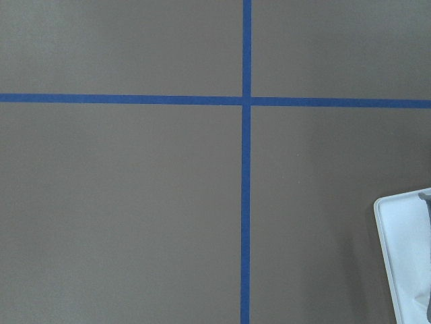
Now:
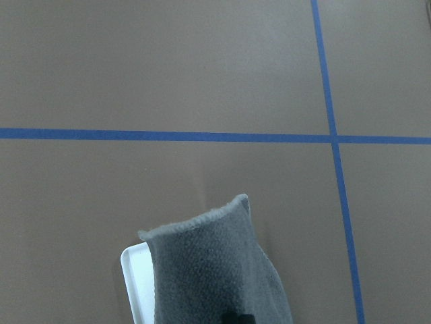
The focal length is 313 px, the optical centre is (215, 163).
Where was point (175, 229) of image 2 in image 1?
out of view
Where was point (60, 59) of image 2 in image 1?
[322, 36]
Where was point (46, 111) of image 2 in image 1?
[313, 83]
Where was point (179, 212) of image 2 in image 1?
[421, 173]
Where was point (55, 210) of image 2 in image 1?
[322, 165]
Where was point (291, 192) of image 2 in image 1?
out of view
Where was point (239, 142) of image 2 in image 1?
out of view
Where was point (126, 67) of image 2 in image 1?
[376, 39]
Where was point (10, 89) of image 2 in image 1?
[286, 65]
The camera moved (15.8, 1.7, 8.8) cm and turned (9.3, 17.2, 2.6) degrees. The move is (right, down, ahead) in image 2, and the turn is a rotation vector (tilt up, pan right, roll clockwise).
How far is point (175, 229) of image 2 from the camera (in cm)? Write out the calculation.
Same point in image 1: out of view, so can't triangulate
Depth by eye ≈ 17.3 cm
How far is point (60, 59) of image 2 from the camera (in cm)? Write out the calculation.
Same point in image 1: (322, 36)
Lens distortion: small
With the camera's turn undone = (322, 36) rotated by (-9.3, -17.2, -2.6) degrees = (217, 95)
Shift in x = 217 − 60 = 157 px
Pixels from centre = 217 − 215 = 2 px
Depth = (focal length × move right − pixels from centre × move ahead) ÷ shift = (313 × 15.8 − 2 × 8.8) ÷ 157 = (4945.4 − 17.6) ÷ 157 = 4927.8 ÷ 157 = 31.4 cm
